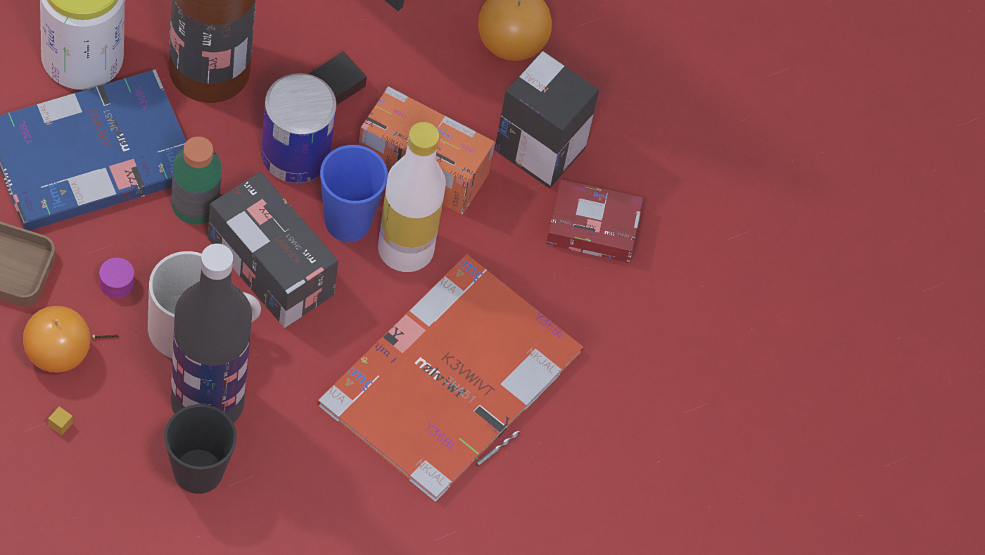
Input: In three-dimensional space, how far apart are the bottle at (413, 203) and the cube at (60, 420)? A rough figure will do.
Output: Just about 0.4 m.
Input: Could you check if the bottle at (413, 203) is closer to the camera than 8 m?
Output: yes
Input: Estimate the distance from the camera to the cup at (200, 446). A rough figure will do.
Output: Close to 3.7 m.
Input: What's the range from the camera to pixel (307, 167)? A rough figure will do.
Output: 3.8 m.
Input: Estimate how far from the lens the cube at (60, 420) is. A rough figure will do.
Output: Roughly 3.7 m from the viewpoint.
Input: How far is pixel (537, 61) from where the picture was taken? A rough figure will do.
Output: About 3.8 m from the camera.
Input: How far away does pixel (215, 430) sit from the point where this was shot? A rough figure will do.
Output: The depth is 3.7 m.
Input: Check: pixel (365, 141) nearer than 2 m to camera?
Output: no
